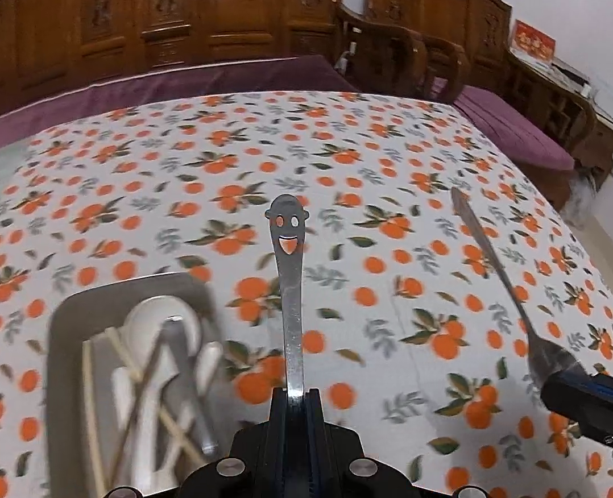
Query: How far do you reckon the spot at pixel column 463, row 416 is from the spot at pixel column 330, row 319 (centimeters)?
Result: My estimate is 13.7 centimeters.
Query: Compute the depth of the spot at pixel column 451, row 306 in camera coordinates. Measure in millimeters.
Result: Its depth is about 311 millimeters.
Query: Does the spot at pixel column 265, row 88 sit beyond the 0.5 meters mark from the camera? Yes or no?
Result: yes
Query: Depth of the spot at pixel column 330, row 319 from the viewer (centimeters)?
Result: Roughly 28.4 centimeters.
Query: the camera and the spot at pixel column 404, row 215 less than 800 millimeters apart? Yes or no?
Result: yes
